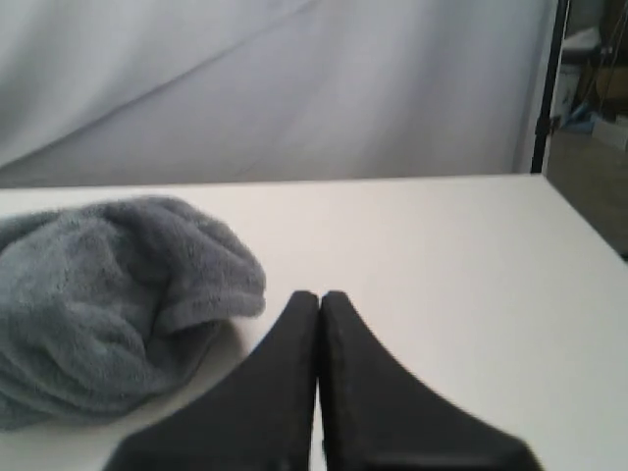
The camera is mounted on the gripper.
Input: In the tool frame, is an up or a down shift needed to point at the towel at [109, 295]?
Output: Down.
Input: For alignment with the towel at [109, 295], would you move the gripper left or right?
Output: Left.
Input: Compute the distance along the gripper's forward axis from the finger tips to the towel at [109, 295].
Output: 19.7 centimeters.
